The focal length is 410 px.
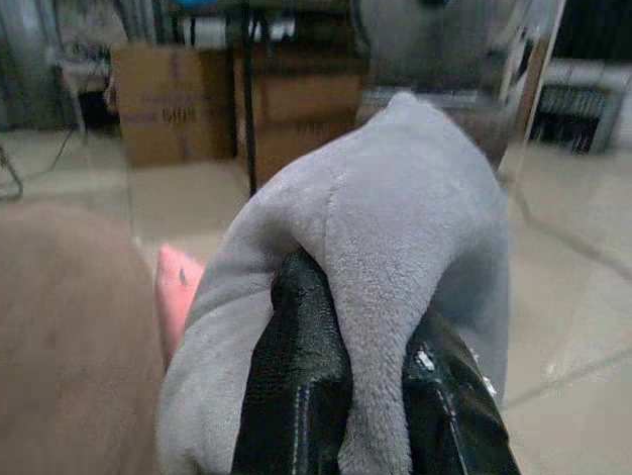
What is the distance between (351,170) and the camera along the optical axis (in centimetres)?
8.5

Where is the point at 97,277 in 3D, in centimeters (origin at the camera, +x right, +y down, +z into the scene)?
(-21.1, 3.9, 40.0)

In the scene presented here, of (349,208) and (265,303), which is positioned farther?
(265,303)

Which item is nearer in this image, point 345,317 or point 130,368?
point 345,317

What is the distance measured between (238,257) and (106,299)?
317 mm

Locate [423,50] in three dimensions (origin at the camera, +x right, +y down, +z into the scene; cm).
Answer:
(29.1, -50.6, 111.3)

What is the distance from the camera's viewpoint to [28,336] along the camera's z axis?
31.0 cm

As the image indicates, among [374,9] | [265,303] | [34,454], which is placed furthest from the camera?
[374,9]

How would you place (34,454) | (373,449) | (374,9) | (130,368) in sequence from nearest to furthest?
(373,449), (34,454), (130,368), (374,9)

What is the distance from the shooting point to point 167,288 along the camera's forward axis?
0.44m

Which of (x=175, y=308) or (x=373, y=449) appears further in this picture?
(x=175, y=308)

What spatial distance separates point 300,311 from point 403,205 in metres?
0.03

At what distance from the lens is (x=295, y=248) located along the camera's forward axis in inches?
3.41

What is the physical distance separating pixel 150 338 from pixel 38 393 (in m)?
0.11

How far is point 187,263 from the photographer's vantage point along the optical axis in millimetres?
484

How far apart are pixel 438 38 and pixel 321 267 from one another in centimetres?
119.0

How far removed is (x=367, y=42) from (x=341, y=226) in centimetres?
123.0

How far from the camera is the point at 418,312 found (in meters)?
0.06

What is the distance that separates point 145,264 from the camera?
47.6cm

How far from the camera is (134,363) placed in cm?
34.6

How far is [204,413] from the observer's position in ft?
0.29

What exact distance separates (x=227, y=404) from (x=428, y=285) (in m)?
0.05

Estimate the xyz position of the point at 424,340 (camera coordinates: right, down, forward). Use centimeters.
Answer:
(1.7, 1.6, 6.3)
